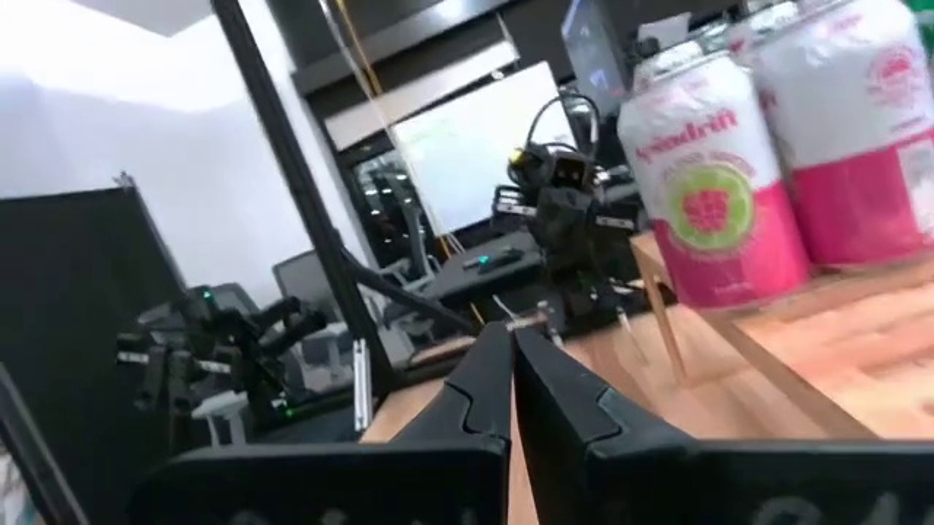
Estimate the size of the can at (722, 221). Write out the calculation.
True size ≈ 11.6 cm
Opposite edges: (673, 72), (750, 304)
Apparent size = √((750 - 673)² + (304 - 72)²) = 244 px
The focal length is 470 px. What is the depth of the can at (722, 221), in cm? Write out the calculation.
Depth = focal length · true size / apparent size = 470 · 11.6 / 244 = 22.3 cm
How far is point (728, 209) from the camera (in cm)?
21.7
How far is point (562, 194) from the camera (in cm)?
59.0
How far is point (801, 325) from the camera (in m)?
0.20
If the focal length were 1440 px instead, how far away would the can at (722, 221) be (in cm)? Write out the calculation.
Depth = focal length · true size / apparent size = 1440 · 11.6 / 244 = 68.5 cm
